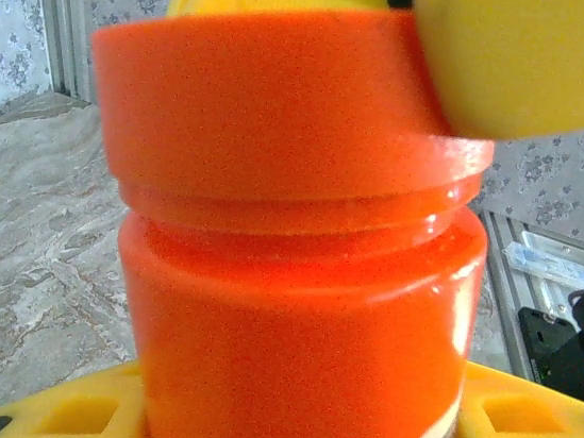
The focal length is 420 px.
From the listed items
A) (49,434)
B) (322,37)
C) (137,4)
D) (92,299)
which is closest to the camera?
(322,37)

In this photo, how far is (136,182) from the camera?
4.7 centimetres

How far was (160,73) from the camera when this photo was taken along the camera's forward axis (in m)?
0.040

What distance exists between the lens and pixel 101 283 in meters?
0.407

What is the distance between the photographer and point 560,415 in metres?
0.063

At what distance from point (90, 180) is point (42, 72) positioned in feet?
0.902

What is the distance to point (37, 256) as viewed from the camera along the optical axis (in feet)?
1.352

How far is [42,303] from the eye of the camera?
0.375m

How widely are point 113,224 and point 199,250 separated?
0.462 m

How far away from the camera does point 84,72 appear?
2.279 feet

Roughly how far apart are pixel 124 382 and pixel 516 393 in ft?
0.217

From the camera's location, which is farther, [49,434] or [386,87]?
[49,434]

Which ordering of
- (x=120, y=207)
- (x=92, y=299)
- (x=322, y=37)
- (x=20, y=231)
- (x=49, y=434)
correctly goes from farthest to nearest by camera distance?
1. (x=120, y=207)
2. (x=20, y=231)
3. (x=92, y=299)
4. (x=49, y=434)
5. (x=322, y=37)

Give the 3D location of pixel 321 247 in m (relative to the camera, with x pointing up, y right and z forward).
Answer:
(-0.003, 0.003, 0.046)

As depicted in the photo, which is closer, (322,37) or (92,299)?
(322,37)

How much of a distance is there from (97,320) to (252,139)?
1.283ft

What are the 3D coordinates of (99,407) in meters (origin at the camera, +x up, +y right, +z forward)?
(-0.030, -0.031, 0.067)

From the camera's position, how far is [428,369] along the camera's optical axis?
5.1cm

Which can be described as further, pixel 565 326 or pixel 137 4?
pixel 137 4

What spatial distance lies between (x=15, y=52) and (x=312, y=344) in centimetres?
72.2

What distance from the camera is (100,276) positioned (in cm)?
41.3

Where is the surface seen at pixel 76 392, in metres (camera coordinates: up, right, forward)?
(-0.028, -0.035, 0.067)

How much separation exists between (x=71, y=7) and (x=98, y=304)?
490 mm
